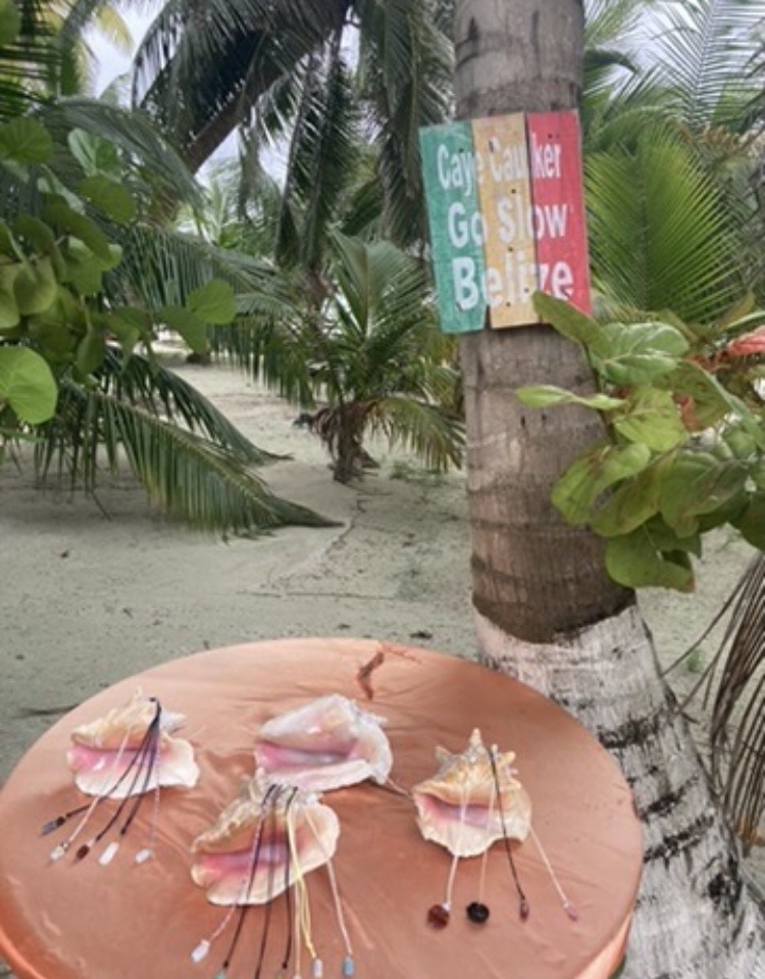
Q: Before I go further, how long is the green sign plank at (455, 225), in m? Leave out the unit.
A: 0.34
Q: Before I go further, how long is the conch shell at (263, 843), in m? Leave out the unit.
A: 0.20
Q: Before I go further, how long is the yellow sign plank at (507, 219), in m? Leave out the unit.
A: 0.34
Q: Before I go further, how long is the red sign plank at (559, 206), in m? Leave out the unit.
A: 0.33
